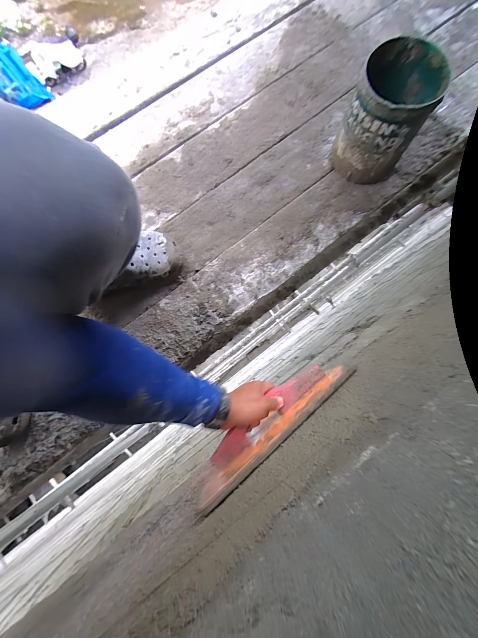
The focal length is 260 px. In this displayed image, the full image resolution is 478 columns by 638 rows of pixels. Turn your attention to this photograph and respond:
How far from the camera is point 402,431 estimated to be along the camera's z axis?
0.245 meters

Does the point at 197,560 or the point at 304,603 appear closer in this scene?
the point at 304,603

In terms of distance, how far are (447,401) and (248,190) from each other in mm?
640

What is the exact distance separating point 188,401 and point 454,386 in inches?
12.21

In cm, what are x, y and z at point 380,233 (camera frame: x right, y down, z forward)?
(127.3, -77.2, 235.5)

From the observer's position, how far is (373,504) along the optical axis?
195mm

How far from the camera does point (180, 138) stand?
0.710 m

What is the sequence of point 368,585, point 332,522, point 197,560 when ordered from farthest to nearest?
point 197,560
point 332,522
point 368,585

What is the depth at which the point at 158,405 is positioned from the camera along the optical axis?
0.353 m

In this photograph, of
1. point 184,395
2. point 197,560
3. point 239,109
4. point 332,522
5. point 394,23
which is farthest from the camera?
point 394,23

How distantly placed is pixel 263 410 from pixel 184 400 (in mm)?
139

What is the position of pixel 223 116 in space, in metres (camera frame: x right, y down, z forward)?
(-0.042, -0.560, 0.726)

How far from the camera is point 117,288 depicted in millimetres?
620

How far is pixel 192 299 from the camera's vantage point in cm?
63.3

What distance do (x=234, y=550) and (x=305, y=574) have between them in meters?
0.103

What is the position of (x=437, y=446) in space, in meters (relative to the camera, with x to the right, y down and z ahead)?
(0.152, 0.098, 0.200)

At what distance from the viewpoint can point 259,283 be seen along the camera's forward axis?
63.6 cm

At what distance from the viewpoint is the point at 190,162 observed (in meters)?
0.699

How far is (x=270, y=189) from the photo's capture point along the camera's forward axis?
0.695 m

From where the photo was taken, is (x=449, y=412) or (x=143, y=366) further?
(x=143, y=366)

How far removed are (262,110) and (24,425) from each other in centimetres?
99.5

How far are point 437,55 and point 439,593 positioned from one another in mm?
847

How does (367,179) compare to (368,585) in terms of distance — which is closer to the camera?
(368,585)
